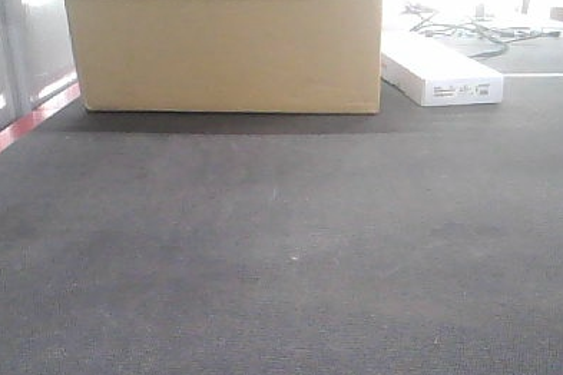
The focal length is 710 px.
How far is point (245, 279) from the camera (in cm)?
56.5
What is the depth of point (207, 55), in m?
1.07
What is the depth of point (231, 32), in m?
1.05
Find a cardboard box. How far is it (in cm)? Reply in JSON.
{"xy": [178, 27], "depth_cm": 105.0}
